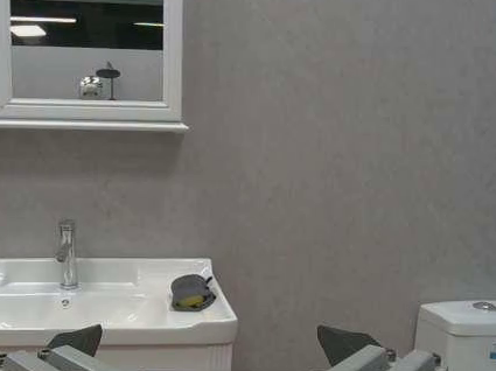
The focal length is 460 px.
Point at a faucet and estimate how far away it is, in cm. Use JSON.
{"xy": [65, 254], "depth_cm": 120.5}
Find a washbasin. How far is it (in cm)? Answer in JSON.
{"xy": [5, 302], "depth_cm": 121.6}
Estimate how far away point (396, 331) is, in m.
1.47
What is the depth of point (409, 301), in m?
1.46
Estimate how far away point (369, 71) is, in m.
1.33
